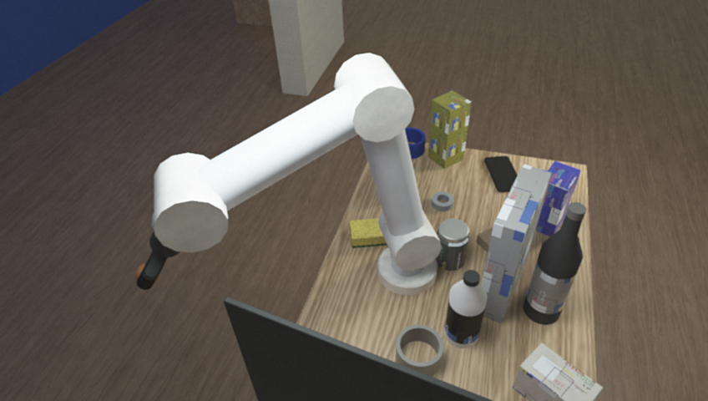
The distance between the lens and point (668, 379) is 1.69 m.
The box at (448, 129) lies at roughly 1.37 m from the camera.
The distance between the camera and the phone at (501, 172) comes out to 1.43 m.
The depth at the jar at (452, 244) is 1.13 m.
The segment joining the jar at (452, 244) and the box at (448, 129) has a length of 0.37 m.
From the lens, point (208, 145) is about 2.73 m away.
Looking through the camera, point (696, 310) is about 1.87 m away.
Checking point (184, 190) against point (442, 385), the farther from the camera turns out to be point (184, 190).
